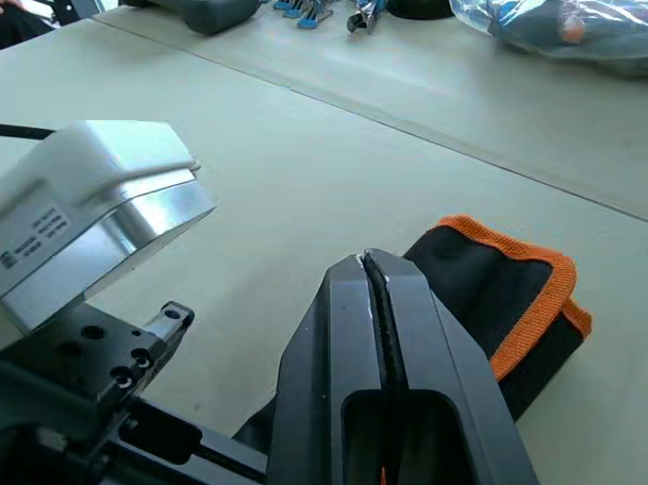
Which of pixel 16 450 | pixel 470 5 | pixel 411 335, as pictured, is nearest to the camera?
pixel 411 335

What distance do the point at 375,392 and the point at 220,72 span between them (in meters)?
0.378

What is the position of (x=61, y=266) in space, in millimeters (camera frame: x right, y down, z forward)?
(-50, 5, 80)

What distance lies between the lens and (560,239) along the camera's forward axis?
0.203 m

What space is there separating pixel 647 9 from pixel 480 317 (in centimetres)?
23.6

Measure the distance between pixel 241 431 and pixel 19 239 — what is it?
112mm

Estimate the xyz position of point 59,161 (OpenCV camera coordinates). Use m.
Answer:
(-0.050, -0.015, 0.078)

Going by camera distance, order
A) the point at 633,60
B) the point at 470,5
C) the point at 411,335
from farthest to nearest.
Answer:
the point at 470,5
the point at 633,60
the point at 411,335

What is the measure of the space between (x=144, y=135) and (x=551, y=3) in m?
0.306

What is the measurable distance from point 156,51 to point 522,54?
1.127 ft

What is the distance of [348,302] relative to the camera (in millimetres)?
72

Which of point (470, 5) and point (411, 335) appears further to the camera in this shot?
point (470, 5)

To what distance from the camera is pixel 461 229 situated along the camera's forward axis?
19.7cm

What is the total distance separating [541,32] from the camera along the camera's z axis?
0.960 ft

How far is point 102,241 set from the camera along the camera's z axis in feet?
0.259

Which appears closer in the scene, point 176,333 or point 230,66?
point 176,333

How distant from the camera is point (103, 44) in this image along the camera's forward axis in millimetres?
435

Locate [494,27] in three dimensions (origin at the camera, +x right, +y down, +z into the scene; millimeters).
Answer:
(132, -168, 321)

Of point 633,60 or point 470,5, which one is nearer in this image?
point 633,60

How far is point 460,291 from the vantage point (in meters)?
0.175

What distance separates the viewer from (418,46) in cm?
37.3

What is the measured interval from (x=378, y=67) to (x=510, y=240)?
226 millimetres

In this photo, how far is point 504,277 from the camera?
179 millimetres
